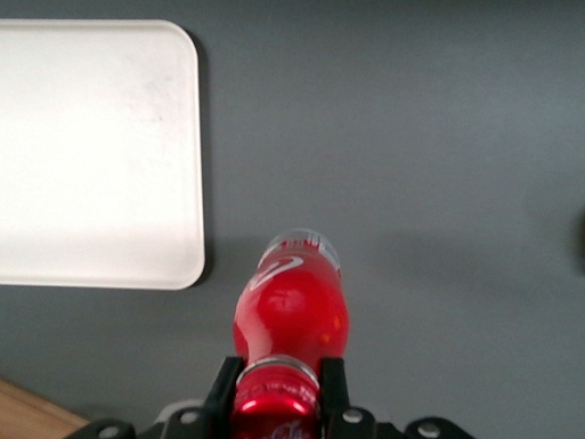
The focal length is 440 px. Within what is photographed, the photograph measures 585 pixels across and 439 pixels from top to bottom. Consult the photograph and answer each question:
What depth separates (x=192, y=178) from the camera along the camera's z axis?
451 millimetres

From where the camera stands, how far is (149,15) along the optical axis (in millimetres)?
425

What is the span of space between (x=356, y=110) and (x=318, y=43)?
0.235 ft

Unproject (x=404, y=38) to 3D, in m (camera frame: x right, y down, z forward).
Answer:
(0.106, -0.171, 0.415)

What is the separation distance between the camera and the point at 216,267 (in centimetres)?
46.8

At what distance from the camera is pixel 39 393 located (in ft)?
1.67

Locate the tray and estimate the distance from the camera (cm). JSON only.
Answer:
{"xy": [61, 152], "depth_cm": 45.5}

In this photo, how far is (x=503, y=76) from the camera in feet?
1.36

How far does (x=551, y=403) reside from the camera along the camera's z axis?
0.47 metres

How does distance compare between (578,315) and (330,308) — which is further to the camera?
(578,315)

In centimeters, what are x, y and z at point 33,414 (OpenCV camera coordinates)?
(-28.6, 21.6, 48.2)

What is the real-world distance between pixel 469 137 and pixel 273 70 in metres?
0.20

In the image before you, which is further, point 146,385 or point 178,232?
point 146,385

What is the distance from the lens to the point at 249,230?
0.46 meters

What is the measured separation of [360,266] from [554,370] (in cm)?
24.6

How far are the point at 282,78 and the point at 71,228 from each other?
10.66 inches

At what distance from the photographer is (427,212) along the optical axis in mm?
444

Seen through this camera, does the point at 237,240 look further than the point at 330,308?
Yes
